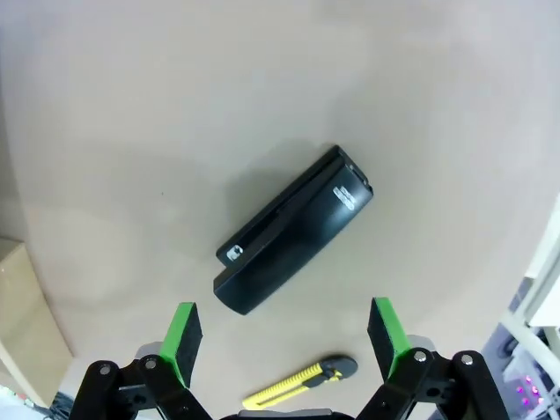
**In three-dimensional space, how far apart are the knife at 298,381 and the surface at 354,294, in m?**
Around 0.122m, point to point.

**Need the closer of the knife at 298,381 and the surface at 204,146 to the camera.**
The surface at 204,146 is nearer the lens.

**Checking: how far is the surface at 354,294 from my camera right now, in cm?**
The surface at 354,294 sits about 25.2cm away.

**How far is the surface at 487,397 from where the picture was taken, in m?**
About 0.066m.

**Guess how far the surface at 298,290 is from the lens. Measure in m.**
It's about 0.251m away.

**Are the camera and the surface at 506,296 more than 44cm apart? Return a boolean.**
False

